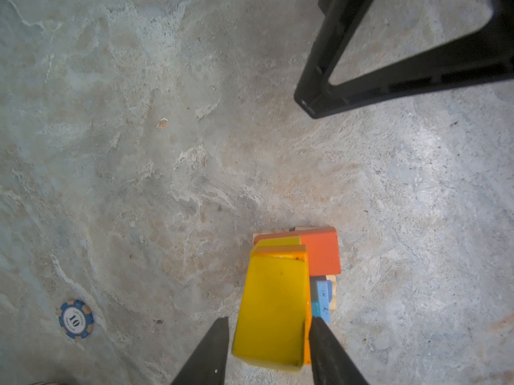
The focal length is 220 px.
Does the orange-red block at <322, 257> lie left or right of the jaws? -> right
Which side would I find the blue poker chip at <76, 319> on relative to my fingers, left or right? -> left
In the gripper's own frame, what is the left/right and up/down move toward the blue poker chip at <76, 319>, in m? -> 0.201 left; 0.114 down
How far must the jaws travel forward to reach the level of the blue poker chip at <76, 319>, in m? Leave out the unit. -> 0.093
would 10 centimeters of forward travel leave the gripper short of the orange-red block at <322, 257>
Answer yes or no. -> No
